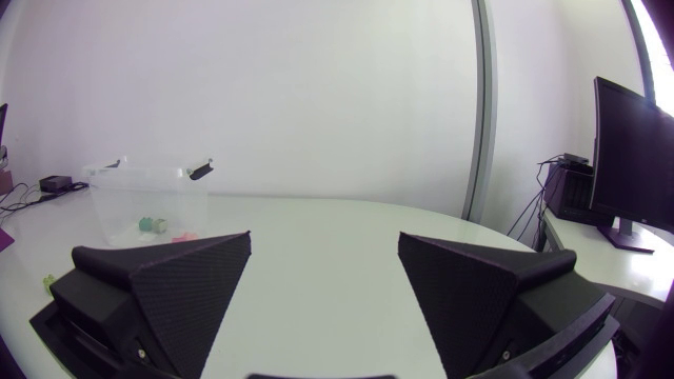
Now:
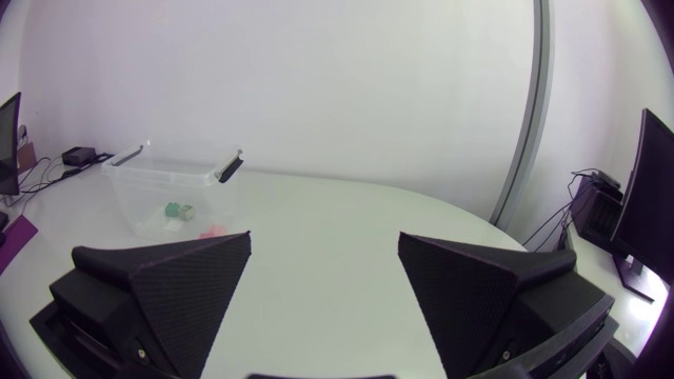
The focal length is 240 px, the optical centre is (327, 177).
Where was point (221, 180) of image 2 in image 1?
[192, 177]
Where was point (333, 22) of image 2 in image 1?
[292, 50]
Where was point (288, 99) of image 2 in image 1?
[253, 123]
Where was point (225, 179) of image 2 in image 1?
[197, 177]
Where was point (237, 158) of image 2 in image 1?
[207, 164]
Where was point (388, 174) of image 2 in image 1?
[353, 189]
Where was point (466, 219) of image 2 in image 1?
[435, 218]
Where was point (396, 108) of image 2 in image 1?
[355, 125]
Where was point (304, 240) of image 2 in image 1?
[275, 245]
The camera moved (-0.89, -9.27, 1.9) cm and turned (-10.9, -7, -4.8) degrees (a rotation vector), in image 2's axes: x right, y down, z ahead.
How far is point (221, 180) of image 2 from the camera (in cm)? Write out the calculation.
Match in image 1: (192, 177)
Lens distortion: too large to triangulate
Depth ≈ 35.9 cm
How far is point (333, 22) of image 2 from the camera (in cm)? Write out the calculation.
Match in image 1: (292, 50)
Lens distortion: too large to triangulate
Depth ≈ 60.0 cm
